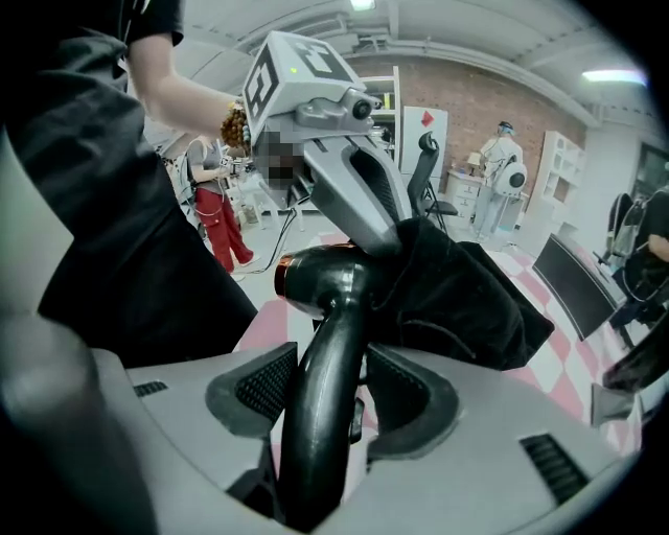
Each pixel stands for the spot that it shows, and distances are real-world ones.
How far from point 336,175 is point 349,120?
5.8 cm

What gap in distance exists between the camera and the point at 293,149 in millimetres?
92

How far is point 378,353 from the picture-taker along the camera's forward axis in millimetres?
90

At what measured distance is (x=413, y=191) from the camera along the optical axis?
133.9 centimetres

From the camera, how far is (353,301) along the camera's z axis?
109 mm

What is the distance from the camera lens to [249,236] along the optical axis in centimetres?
230.0

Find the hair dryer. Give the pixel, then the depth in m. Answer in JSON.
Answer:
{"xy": [326, 281], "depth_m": 0.114}

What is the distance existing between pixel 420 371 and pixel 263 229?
2.695m

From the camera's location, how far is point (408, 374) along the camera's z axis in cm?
6.4

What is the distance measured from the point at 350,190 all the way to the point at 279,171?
0.062 m

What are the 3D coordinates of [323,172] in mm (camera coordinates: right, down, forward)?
(-6, -60, 93)

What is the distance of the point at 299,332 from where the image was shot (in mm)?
186

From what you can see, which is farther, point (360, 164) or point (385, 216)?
point (360, 164)

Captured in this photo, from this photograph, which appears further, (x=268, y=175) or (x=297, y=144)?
(x=268, y=175)

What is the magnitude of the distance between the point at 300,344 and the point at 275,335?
0.117ft

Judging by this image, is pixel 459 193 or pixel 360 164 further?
pixel 459 193

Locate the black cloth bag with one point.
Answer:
[460,294]

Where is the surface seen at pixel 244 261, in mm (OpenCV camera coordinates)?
(-1101, -44, 1815)

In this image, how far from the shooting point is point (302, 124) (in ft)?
0.287
